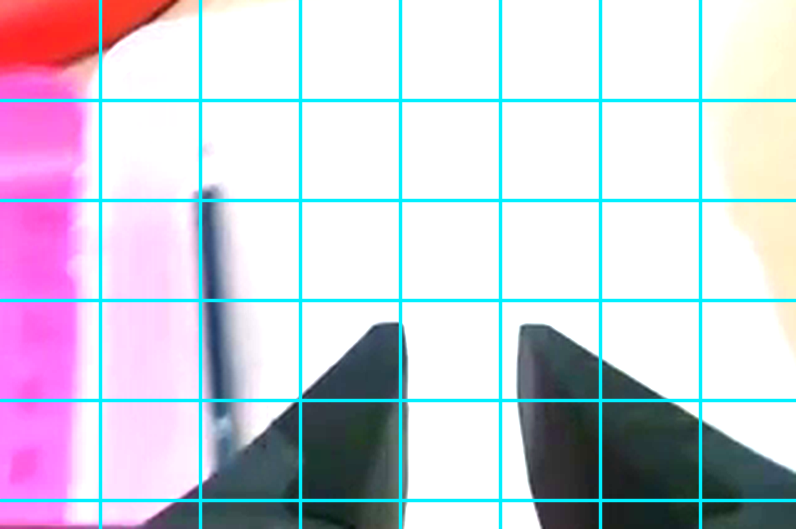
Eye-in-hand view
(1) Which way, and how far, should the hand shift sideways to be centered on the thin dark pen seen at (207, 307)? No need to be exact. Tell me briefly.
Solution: About 5 cm left, I think.
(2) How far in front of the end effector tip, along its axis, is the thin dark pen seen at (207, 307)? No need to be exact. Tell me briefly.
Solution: 8 cm more.
